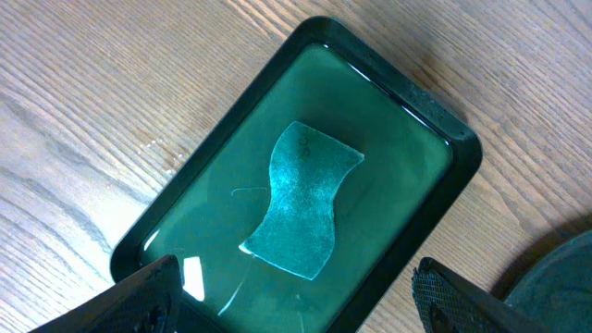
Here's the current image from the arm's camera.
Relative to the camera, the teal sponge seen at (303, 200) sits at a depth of 24 centimeters.
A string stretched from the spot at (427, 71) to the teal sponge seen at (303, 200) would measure 17 centimeters.
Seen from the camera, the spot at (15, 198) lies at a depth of 26 centimeters.
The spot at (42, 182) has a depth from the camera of 26 centimeters.
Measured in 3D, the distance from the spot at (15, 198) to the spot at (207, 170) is 17 centimeters.
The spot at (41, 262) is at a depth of 26 centimeters.
